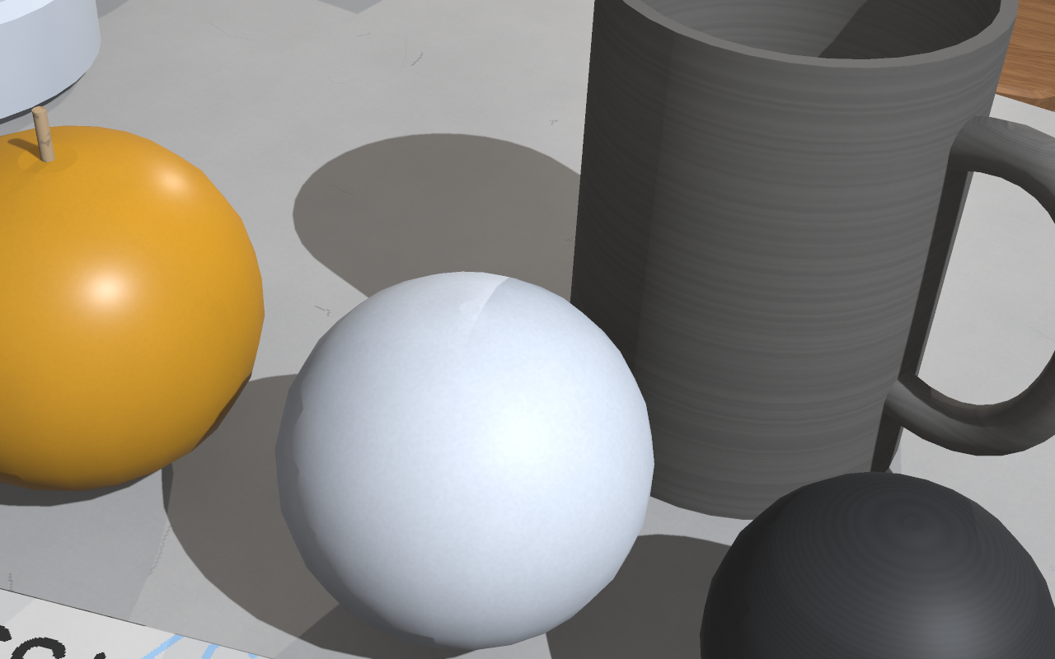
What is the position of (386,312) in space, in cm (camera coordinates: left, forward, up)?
(2.3, 23.9, 0.3)

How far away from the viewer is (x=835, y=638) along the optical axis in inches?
8.17

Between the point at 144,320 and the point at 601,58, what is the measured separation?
95 millimetres

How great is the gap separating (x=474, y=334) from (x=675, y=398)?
6.4 centimetres

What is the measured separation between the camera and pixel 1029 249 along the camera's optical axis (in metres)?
0.380

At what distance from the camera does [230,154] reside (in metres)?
0.399

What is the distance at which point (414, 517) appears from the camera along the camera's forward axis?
22.4 centimetres

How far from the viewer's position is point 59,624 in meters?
0.229

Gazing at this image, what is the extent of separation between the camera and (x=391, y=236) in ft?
1.216

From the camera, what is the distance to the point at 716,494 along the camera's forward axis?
292 mm

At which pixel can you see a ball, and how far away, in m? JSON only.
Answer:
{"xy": [464, 460], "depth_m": 0.223}

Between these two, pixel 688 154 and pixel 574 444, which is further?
pixel 688 154

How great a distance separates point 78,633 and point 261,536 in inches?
2.37

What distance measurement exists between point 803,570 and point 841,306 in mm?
65

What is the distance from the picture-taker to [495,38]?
46.4cm

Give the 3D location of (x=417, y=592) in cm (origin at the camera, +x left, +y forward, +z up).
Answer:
(1.8, 23.0, -4.2)
